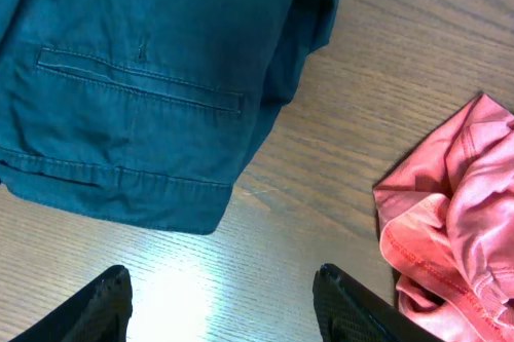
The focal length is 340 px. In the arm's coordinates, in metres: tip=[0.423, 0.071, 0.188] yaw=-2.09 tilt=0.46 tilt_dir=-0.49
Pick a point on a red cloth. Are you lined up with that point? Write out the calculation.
Red cloth: pixel (462, 197)
Where the gripper would land: (224, 212)
Offset right in the image ≈ 0.187 m
Offset up in the image ≈ 0.010 m
Image right, in the arm's axes = (cos(yaw), sin(yaw)) = (cos(-2.09), sin(-2.09)) = (-0.496, -0.868)
Image up, in the arm's axes = (-sin(yaw), cos(yaw)) = (0.868, -0.496)
Move = offset right * image right + offset up * image up = 0.187 * (-0.496, -0.868) + 0.010 * (0.868, -0.496) = (-0.084, -0.167) m
Goal = tip + move = (0.423, 0.071) + (-0.084, -0.167) = (0.339, -0.096) m
Distance to move = sqrt((-0.084)^2 + (-0.167)^2) = 0.187 m
Lined up (within 0.02 m)? 0.187 >= 0.02, so no
